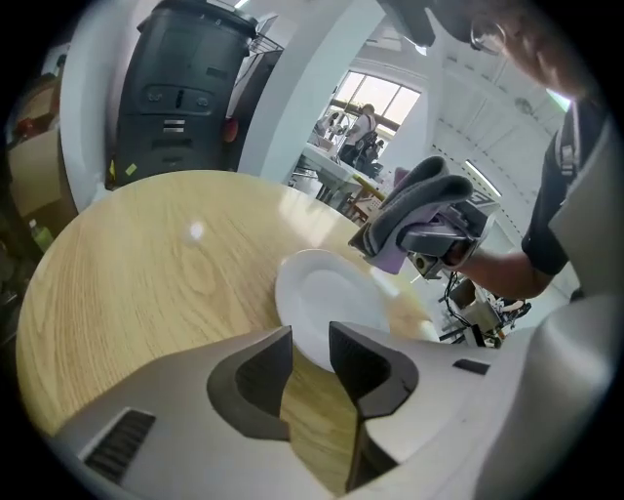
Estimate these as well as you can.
what depth is pixel (285, 250) at
Reply in plain English.
I'd say 19.0 cm.
I want to know how far pixel (256, 142) is from the camera. Reply in plain English.
59.0 cm, roughly.
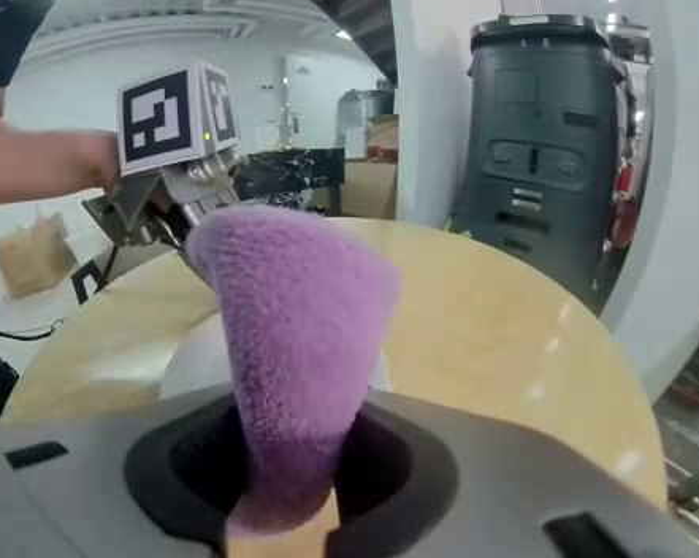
what depth is pixel (376, 91) at
Reply in plain English.
I'd say 171.5 cm.
I want to know how far pixel (287, 306) is from the camera. Reply in plain English.
6.2 cm, roughly.
